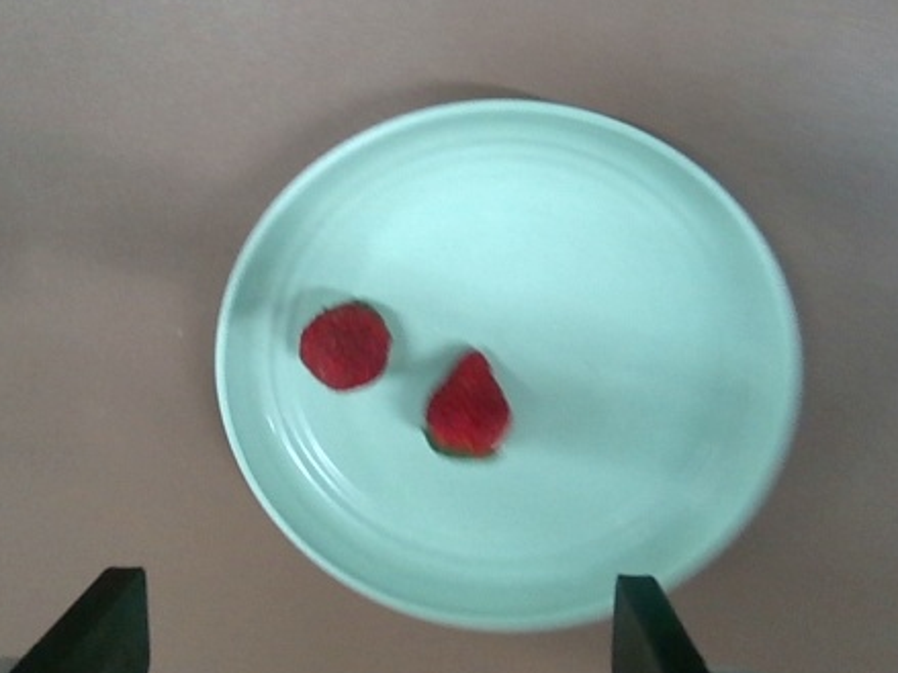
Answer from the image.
The forward offset of the plate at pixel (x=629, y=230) from the gripper's fingertips along the gripper's axis is 4 inches.
Going by the hand-eye camera, the hand must shift toward the plate up.
From the hand's current position, the plate is to the right.
